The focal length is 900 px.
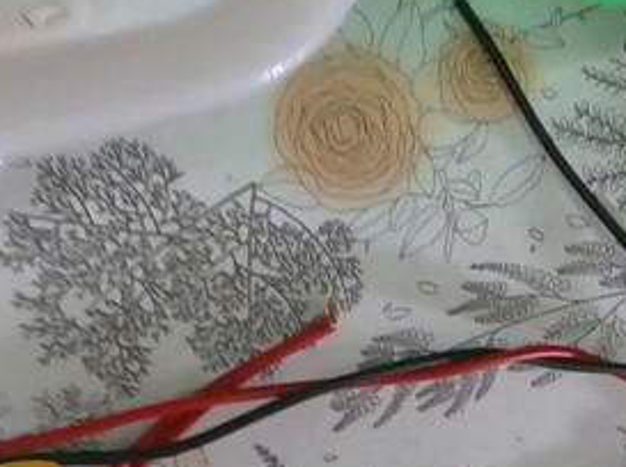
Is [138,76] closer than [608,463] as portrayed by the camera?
Yes

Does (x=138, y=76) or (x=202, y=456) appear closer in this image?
(x=138, y=76)

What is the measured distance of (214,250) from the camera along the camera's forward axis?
22.4cm

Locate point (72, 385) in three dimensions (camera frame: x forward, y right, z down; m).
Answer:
(0.215, -0.055, 0.035)

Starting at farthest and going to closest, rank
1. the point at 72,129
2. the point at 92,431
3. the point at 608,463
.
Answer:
the point at 608,463 > the point at 92,431 > the point at 72,129

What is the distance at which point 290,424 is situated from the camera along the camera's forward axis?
0.224 metres

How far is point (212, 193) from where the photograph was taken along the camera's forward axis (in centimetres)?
22.5

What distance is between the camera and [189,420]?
217 millimetres

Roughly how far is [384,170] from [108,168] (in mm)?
69

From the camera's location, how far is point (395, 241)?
233 mm

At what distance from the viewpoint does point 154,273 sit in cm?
22.1

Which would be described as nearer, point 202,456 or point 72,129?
point 72,129

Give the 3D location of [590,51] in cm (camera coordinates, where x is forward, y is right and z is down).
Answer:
(24.9, 8.0, -5.3)

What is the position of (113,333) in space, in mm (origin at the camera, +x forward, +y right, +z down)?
(218, -46, 23)

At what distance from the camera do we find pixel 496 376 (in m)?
0.235

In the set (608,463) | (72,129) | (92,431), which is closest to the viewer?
(72,129)

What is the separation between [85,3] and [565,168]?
13.2 centimetres

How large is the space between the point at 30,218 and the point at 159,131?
36mm

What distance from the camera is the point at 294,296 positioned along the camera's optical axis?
22.7 cm

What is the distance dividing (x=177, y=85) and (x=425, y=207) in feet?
0.413

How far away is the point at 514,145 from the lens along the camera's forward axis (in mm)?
242

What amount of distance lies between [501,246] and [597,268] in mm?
30

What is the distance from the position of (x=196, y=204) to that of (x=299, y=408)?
56 mm
